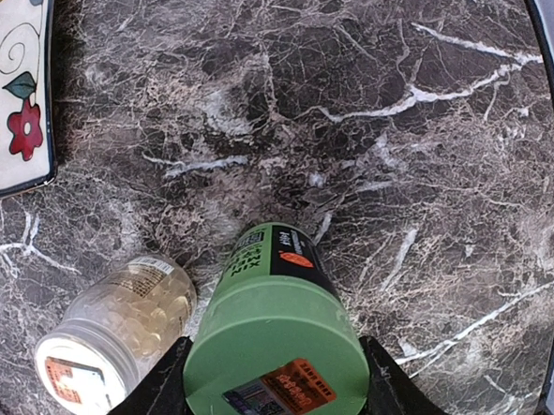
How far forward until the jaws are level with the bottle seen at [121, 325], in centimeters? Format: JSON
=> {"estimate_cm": 0.8}
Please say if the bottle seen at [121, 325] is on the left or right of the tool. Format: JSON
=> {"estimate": "left"}
